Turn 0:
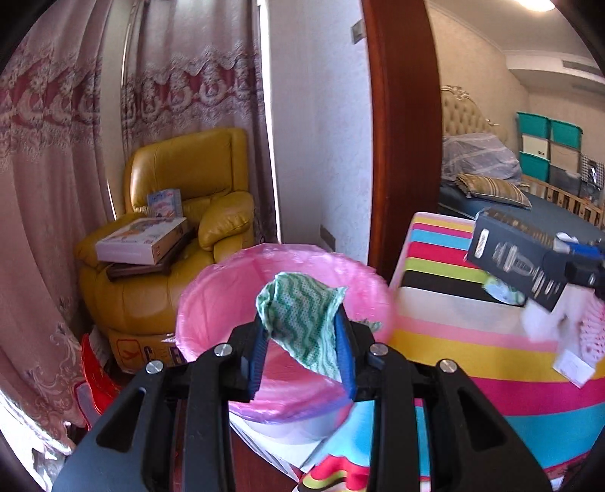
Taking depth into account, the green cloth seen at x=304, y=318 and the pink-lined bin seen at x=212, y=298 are 232 millimeters apart.
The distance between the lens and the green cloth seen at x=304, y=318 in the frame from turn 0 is 100 millimeters.
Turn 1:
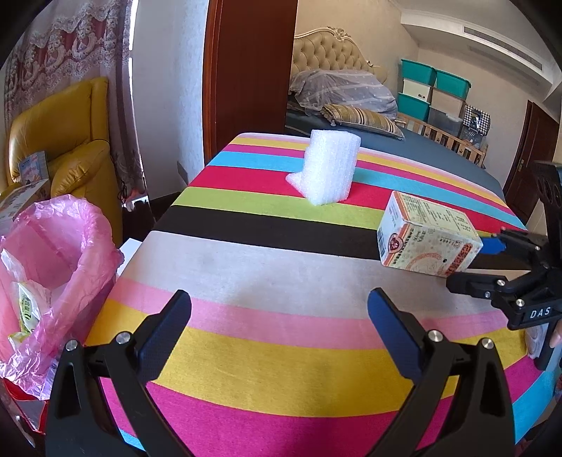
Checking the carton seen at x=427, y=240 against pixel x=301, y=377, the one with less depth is pixel x=301, y=377.
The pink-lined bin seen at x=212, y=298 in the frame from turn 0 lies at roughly 294 millimeters from the camera.
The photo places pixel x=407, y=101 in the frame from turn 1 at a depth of 2547 millimeters.
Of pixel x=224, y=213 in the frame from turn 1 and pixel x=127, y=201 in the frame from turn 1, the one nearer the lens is pixel x=224, y=213 in the frame from turn 1.
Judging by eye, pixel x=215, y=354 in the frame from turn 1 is 112 millimeters from the camera.
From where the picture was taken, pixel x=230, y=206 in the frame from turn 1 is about 230 millimeters away.
